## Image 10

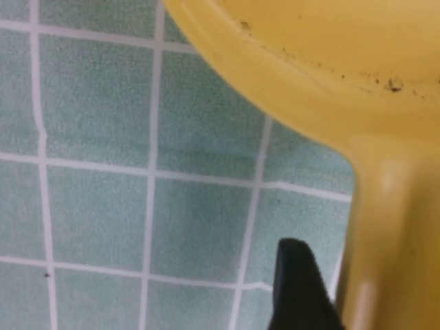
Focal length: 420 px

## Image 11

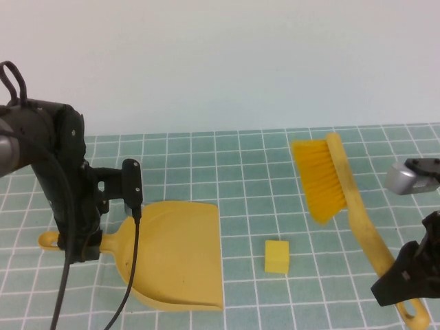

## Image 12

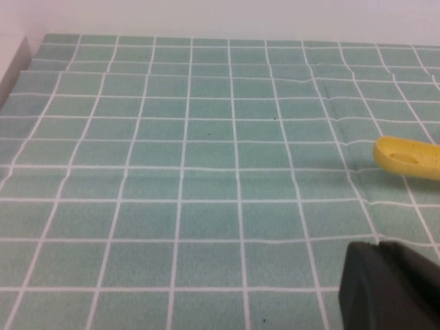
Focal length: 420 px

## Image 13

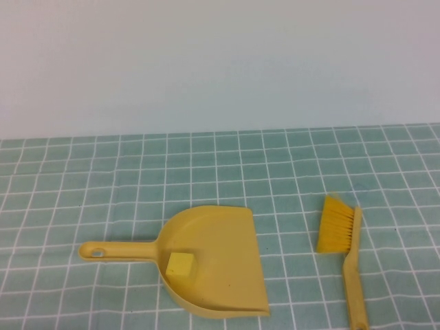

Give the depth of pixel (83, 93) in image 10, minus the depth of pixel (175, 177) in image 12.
-211 millimetres

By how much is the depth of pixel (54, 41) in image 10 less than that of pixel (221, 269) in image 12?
149 millimetres

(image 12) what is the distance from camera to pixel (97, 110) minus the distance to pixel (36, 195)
Around 93 millimetres

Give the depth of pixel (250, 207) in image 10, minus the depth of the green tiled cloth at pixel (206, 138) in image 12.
-237 millimetres

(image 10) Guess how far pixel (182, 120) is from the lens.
Around 148 millimetres

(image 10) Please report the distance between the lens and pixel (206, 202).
Around 161 millimetres

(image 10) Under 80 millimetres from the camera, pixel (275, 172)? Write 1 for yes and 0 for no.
0

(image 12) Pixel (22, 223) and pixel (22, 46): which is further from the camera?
Pixel (22, 46)

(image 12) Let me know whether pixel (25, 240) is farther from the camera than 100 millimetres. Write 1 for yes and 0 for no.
1

